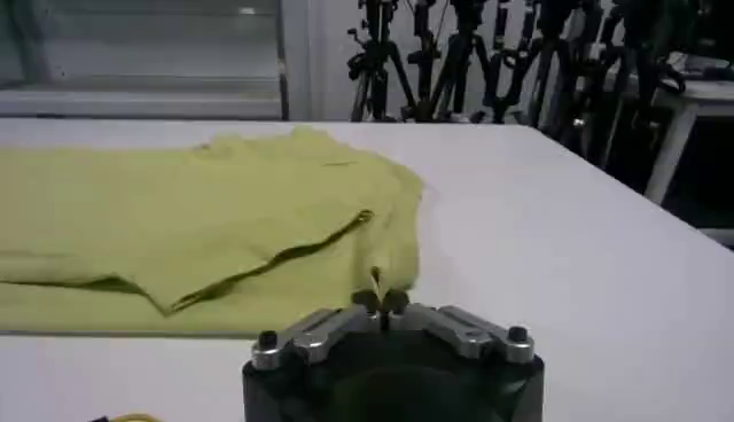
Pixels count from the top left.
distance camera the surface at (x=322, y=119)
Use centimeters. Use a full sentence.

Looking through the camera, the surface at (x=322, y=119) is about 155.1 cm away.

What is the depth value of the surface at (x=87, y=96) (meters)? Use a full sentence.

The distance from the camera to the surface at (x=87, y=96) is 1.044 m.

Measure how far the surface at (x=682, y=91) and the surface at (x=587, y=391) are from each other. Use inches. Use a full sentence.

The surface at (x=587, y=391) lies at a distance from the surface at (x=682, y=91) of about 46.3 in.

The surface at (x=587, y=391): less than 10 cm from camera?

no

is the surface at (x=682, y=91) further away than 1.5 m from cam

no

